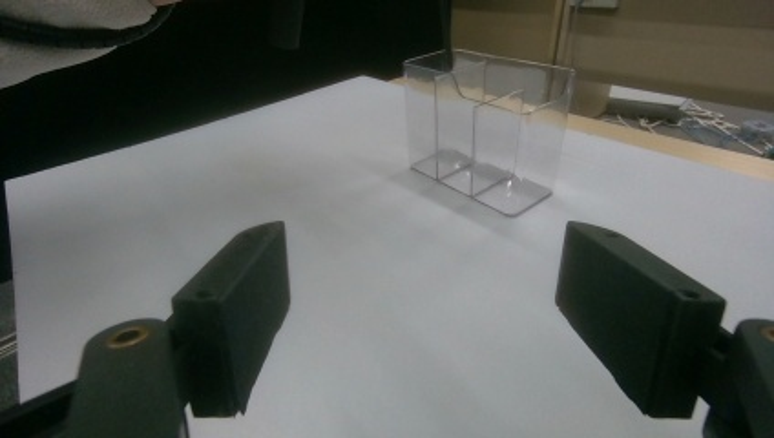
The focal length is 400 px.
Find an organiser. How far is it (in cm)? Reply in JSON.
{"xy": [488, 128], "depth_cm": 29.1}
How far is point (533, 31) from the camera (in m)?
1.622
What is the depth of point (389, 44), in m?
1.164
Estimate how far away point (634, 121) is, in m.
2.016
